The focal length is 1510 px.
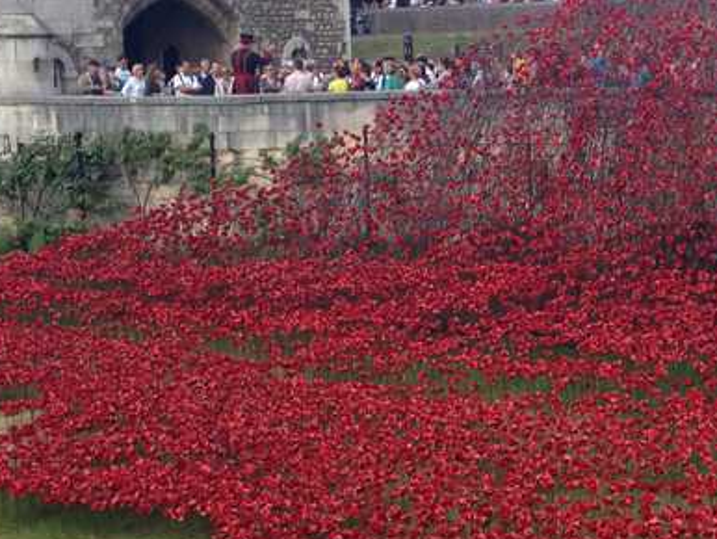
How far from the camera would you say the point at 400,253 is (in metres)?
15.8

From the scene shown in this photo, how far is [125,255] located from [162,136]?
11.1 feet

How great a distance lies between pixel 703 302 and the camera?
41.2 feet

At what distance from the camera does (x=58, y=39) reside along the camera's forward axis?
23585 mm

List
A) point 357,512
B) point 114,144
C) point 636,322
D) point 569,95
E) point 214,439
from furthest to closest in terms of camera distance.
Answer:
point 114,144
point 569,95
point 636,322
point 214,439
point 357,512

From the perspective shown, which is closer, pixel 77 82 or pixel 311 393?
pixel 311 393

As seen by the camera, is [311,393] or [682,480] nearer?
[682,480]

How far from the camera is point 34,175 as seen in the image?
69.9ft

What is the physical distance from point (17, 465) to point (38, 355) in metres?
3.21

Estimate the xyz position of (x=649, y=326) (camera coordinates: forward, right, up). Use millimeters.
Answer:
(12160, 2365, -465)

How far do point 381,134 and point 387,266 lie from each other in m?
2.35

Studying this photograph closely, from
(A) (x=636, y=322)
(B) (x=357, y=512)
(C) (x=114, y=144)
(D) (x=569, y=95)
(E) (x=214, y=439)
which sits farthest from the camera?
(C) (x=114, y=144)

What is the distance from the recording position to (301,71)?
20.8 m

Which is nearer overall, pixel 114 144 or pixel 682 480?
pixel 682 480

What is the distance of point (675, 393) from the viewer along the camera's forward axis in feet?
35.1

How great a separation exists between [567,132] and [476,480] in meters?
6.98

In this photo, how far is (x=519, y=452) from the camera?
9161 millimetres

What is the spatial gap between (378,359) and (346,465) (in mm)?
2937

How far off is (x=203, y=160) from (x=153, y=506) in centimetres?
1037

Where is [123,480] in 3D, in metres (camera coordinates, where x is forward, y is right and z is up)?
(9.39, -1.40, -1.27)

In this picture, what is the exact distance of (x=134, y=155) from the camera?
19.9 meters

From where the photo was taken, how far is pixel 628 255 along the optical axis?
13.5 m

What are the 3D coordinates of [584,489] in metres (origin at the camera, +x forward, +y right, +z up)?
(8.82, 1.32, -1.30)
